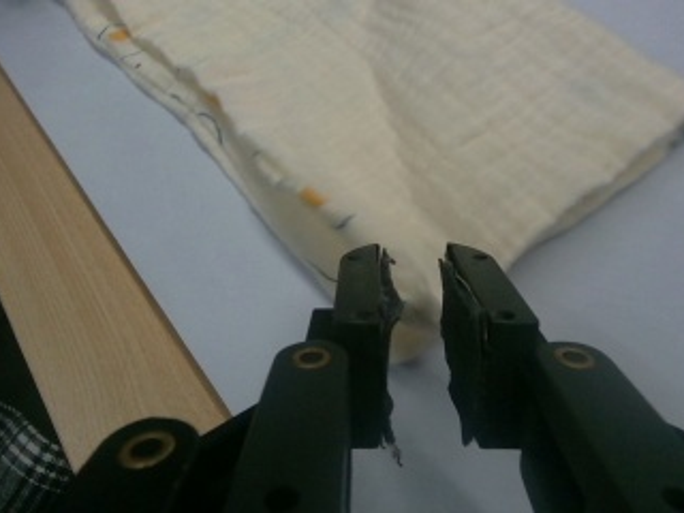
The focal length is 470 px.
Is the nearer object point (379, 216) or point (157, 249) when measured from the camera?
point (379, 216)

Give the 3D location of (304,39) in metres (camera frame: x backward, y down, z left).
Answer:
(-0.213, -0.099, 0.017)

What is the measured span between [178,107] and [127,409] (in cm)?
12.6

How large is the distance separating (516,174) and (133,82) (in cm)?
17.8

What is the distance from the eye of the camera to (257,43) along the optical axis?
0.715ft

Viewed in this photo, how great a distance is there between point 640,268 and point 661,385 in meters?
0.04

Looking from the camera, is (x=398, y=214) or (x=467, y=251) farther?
(x=398, y=214)

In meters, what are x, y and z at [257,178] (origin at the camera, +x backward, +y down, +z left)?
(-0.174, -0.029, 0.031)

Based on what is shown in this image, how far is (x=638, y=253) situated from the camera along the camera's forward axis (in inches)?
5.38

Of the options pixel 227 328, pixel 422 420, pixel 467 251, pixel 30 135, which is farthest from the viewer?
pixel 30 135

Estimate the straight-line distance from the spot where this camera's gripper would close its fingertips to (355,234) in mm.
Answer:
29

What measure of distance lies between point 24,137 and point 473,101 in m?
0.20

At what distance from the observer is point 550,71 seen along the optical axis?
173 millimetres

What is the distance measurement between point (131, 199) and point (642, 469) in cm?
18.6

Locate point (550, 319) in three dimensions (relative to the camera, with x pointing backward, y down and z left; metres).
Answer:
(-0.132, 0.018, -0.061)

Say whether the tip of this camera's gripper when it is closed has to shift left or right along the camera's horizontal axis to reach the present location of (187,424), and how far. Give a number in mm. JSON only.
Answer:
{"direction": "left", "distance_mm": 36}

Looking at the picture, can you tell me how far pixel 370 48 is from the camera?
0.20 metres

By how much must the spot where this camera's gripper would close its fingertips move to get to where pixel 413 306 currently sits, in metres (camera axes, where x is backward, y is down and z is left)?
(-0.005, 0.006, -0.002)

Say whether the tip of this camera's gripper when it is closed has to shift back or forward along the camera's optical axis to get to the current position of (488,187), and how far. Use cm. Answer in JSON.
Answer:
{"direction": "forward", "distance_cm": 3.4}

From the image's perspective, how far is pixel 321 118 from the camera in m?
0.18

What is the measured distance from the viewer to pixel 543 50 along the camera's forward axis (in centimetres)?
18.0

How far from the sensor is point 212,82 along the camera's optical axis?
20.1 centimetres

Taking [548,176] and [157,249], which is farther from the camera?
[157,249]

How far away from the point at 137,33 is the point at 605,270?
9.18 inches

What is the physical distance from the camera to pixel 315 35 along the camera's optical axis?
213mm

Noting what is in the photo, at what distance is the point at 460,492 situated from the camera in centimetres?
12.0

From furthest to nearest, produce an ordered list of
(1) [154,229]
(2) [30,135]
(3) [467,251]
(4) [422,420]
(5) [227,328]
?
(2) [30,135] → (1) [154,229] → (5) [227,328] → (4) [422,420] → (3) [467,251]
